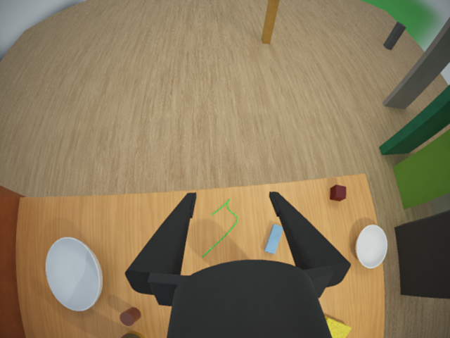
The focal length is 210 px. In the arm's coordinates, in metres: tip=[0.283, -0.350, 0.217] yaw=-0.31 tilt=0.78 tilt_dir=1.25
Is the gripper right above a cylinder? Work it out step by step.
Cylinder: at (130, 316)
Going straight down, the gripper lands at: (224, 227)
Gap right in the image: about -0.204 m
Gap up in the image: about -0.215 m
Image right, in the arm's axes = (cos(yaw), sin(yaw)) = (cos(-0.31), sin(-0.31)) = (0.952, -0.305)
Image up, in the arm's axes = (-sin(yaw), cos(yaw)) = (0.305, 0.952)
Move = gap right * image right + gap up * image up = -0.204 * (0.952, -0.305) + (-0.215) * (0.305, 0.952) = (-0.260, -0.142) m
New position = tip + move = (0.283, -0.350) + (-0.260, -0.142) = (0.023, -0.492) m
Length of the move = sqrt((-0.260)^2 + (-0.142)^2) = 0.296 m
Lined up (within 0.02 m)? 0.296 >= 0.02, so no
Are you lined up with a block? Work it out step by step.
Block: at (273, 239)
Going straight down, the gripper lands at: (224, 227)
Gap right in the image: about 0.110 m
Gap up in the image: about -0.032 m
Image right, in the arm's axes = (cos(yaw), sin(yaw)) = (cos(-0.31), sin(-0.31)) = (0.952, -0.305)
Image up, in the arm's axes = (-sin(yaw), cos(yaw)) = (0.305, 0.952)
Move = gap right * image right + gap up * image up = 0.110 * (0.952, -0.305) + (-0.032) * (0.305, 0.952) = (0.095, -0.064) m
New position = tip + move = (0.283, -0.350) + (0.095, -0.064) = (0.378, -0.414) m
Length of the move = sqrt(0.095^2 + (-0.064)^2) = 0.115 m
Lined up (within 0.02 m)? 0.115 >= 0.02, so no
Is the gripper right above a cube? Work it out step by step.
Cube: at (337, 193)
Going straight down, the gripper lands at: (224, 227)
Gap right in the image: about 0.283 m
Gap up in the image: about 0.064 m
Image right, in the arm's axes = (cos(yaw), sin(yaw)) = (cos(-0.31), sin(-0.31)) = (0.952, -0.305)
Image up, in the arm's axes = (-sin(yaw), cos(yaw)) = (0.305, 0.952)
Move = gap right * image right + gap up * image up = 0.283 * (0.952, -0.305) + 0.064 * (0.305, 0.952) = (0.289, -0.025) m
New position = tip + move = (0.283, -0.350) + (0.289, -0.025) = (0.572, -0.375) m
Length of the move = sqrt(0.289^2 + (-0.025)^2) = 0.290 m
Lined up (within 0.02 m)? 0.290 >= 0.02, so no
